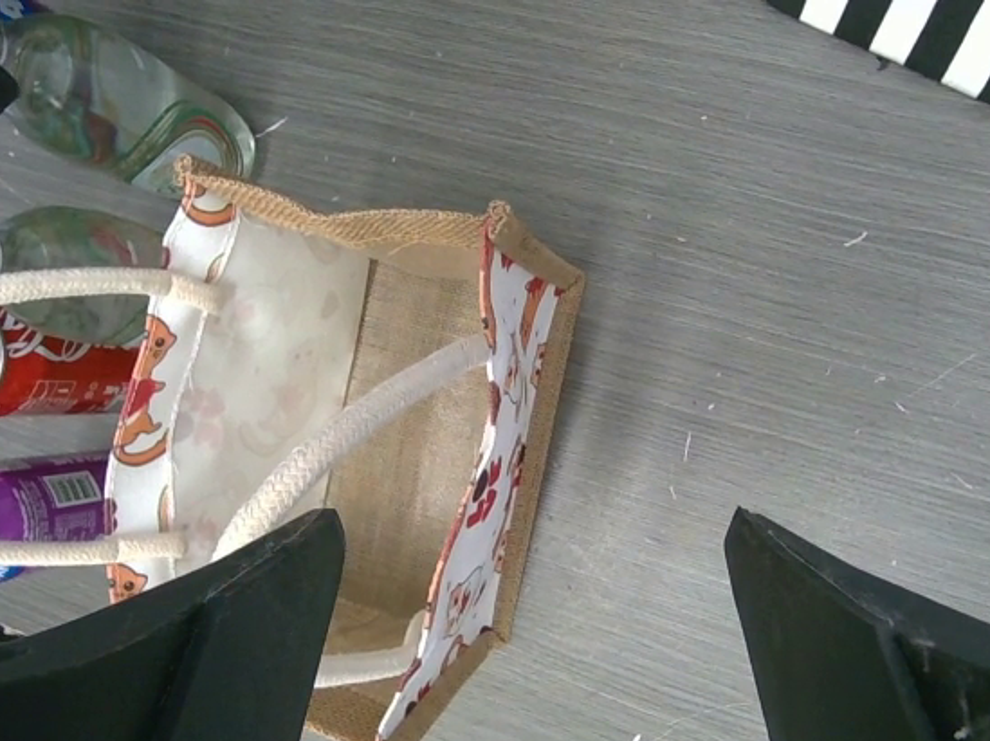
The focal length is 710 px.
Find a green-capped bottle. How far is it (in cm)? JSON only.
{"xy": [101, 100], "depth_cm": 32.0}
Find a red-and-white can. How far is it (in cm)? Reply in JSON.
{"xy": [29, 370], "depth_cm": 34.8}
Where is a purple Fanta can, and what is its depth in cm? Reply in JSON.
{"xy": [36, 496], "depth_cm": 37.0}
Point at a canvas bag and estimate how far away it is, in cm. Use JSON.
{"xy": [305, 329], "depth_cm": 36.8}
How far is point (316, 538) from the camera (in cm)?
13.3
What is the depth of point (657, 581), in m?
0.394
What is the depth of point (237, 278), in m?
0.308
